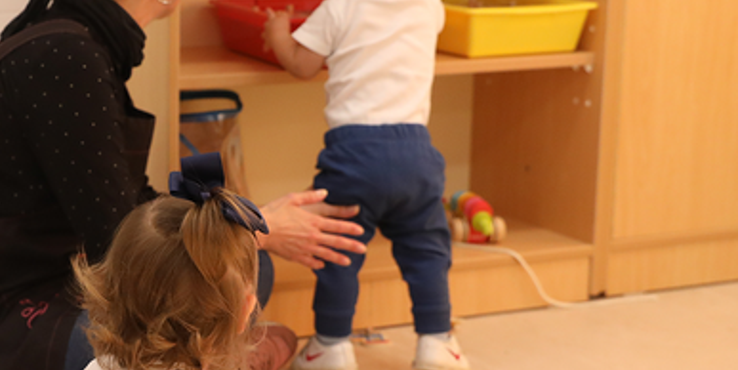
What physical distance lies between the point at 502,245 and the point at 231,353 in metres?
1.47

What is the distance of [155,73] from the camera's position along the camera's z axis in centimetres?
219

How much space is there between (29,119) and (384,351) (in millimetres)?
874

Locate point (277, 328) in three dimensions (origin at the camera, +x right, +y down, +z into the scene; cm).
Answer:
(-16, 26, 212)

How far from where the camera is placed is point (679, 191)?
2.62 metres

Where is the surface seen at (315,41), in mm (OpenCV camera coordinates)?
(-96, -258, 2143)

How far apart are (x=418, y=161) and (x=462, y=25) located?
1.31 ft

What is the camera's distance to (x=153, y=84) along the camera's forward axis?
7.22ft

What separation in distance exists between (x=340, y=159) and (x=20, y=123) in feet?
1.95

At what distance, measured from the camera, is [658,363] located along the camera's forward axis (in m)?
2.24

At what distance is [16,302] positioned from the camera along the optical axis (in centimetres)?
179

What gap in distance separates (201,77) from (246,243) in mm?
1089

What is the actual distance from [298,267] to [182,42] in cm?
56

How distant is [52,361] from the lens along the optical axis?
1718 mm

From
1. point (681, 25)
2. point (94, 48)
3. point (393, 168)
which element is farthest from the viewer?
point (681, 25)

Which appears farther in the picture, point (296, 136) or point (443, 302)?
point (296, 136)

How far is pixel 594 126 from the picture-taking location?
2.53 metres

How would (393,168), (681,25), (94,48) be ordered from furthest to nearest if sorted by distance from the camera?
(681,25) → (393,168) → (94,48)

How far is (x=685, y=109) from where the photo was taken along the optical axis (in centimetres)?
258

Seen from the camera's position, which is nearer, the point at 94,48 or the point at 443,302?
the point at 94,48

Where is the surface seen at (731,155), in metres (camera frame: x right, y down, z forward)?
(0.81, -0.07, 2.65)

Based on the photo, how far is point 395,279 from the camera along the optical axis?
7.86ft

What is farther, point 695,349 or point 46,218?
point 695,349
